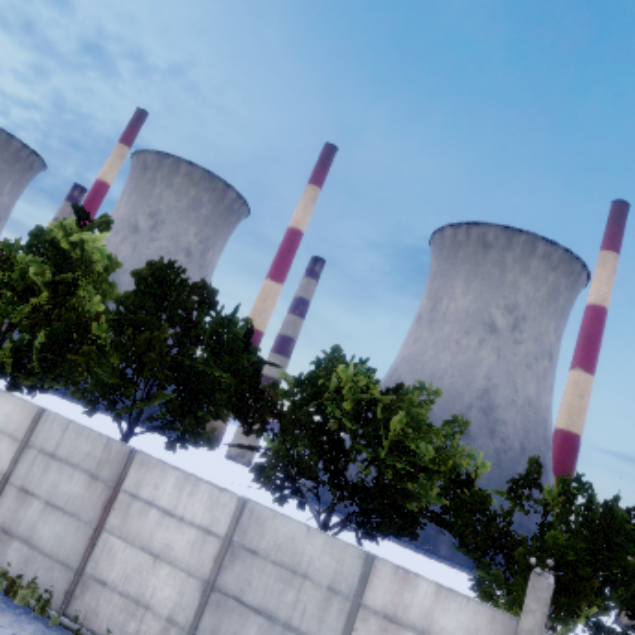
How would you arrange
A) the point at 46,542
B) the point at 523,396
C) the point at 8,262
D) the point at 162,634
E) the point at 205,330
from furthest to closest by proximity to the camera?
the point at 523,396 → the point at 8,262 → the point at 205,330 → the point at 46,542 → the point at 162,634

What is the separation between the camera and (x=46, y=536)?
14445 millimetres

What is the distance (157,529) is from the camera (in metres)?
13.8

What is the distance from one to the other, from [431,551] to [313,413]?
176ft

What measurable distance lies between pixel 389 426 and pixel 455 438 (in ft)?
13.6

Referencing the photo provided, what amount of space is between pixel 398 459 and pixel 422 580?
615 centimetres

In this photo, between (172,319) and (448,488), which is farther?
(172,319)

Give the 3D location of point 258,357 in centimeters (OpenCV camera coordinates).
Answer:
(-209, 135, 2121)

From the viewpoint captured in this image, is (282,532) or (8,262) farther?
(8,262)

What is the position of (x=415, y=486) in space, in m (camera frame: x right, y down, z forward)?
(2.84, 4.83, 17.73)

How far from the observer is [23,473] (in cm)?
1512

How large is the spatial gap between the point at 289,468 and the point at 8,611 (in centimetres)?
860

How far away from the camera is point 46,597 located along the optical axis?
548 inches

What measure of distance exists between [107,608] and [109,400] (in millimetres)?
6833

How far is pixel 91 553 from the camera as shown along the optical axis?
14.0 meters

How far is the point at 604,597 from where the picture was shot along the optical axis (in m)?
15.8

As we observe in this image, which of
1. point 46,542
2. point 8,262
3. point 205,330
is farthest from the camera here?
point 8,262

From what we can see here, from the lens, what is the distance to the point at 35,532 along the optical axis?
47.7ft

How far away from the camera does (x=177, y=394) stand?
20.5m

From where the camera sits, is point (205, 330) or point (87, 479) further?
point (205, 330)

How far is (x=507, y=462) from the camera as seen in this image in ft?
242

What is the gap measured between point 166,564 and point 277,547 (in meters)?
2.54

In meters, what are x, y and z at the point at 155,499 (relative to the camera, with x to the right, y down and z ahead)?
(-3.71, 4.10, 14.03)
